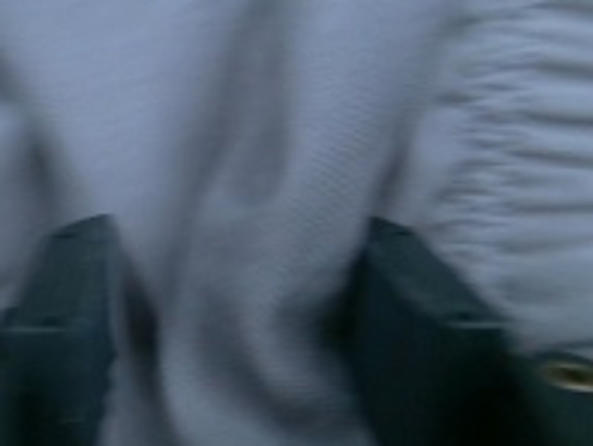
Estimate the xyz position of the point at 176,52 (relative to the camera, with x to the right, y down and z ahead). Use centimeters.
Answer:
(-2.7, -3.8, 14.4)

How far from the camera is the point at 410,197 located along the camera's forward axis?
14.5 cm

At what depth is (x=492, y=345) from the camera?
0.253 ft

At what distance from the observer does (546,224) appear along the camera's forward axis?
0.164 meters

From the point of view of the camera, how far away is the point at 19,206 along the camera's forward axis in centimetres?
14.3

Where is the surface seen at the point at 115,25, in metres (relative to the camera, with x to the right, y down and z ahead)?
(-0.041, -0.045, 0.143)

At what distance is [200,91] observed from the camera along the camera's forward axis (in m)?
0.145

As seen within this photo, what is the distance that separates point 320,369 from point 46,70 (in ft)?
0.276

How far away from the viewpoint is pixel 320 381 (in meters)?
0.107

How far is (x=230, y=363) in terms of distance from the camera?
0.110 m

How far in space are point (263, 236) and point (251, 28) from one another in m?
0.063

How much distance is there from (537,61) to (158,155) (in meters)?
0.092

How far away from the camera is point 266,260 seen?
0.356 feet

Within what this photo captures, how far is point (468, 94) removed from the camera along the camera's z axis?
155mm

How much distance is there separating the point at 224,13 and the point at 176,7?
1.1cm

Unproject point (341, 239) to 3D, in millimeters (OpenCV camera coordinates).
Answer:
(7, 3, 110)

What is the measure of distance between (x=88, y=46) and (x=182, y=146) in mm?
31

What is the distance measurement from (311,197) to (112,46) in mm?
62
